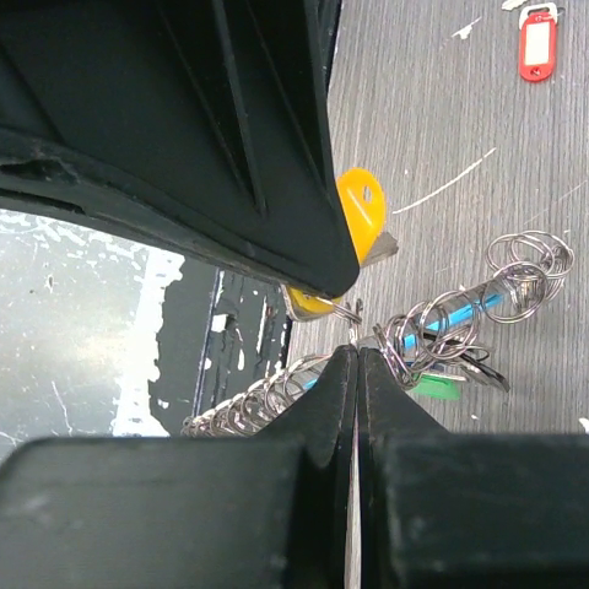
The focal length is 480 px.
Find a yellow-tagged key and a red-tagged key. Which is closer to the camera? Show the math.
Yellow-tagged key: at (362, 196), depth ≈ 13.6 cm
Red-tagged key: at (534, 27), depth ≈ 32.4 cm
Comparison: 13.6 < 32.4
Answer: yellow-tagged key
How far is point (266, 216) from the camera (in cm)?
10.4
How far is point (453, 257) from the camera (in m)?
0.313
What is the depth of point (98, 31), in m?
0.076
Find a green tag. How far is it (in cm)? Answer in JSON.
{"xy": [436, 387], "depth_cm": 29.1}
